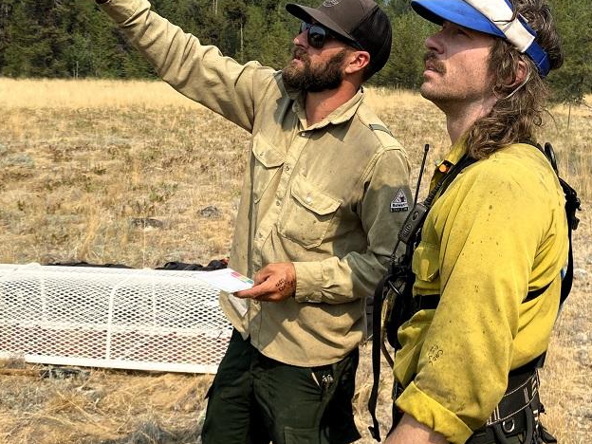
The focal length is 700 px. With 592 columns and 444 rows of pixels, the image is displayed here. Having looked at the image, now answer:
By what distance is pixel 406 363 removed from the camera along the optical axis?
1547 millimetres

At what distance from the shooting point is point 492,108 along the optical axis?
159 centimetres

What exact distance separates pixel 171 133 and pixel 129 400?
1368 centimetres

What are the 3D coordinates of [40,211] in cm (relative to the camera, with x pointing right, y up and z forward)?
(-340, 15, 961)

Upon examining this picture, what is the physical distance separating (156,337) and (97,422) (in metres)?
0.87

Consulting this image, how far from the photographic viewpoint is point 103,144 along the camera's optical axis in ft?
51.3

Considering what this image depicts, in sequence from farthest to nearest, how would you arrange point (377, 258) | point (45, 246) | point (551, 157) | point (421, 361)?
point (45, 246) > point (377, 258) > point (551, 157) > point (421, 361)

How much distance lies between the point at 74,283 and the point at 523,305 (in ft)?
14.1

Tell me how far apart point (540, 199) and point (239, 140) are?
15.8 metres

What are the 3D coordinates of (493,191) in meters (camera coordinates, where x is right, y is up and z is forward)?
(0.40, 0.06, 1.36)

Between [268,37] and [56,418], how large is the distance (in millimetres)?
34284

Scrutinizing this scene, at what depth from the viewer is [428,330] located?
1.43m

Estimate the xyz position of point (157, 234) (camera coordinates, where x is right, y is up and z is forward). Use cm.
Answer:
(-165, -15, 854)

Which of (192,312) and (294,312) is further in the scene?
(192,312)

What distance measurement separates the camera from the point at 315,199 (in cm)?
242

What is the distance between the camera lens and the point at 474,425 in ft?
4.45

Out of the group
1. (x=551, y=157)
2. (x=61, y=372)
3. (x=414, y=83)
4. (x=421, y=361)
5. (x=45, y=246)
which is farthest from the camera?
(x=414, y=83)

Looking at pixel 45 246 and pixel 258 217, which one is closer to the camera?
pixel 258 217

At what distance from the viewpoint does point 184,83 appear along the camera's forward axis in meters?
2.87

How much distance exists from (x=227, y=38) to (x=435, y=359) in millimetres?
43935

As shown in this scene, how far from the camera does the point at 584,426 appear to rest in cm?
425

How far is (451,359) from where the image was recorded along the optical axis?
4.36 feet

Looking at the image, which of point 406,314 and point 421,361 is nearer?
point 421,361
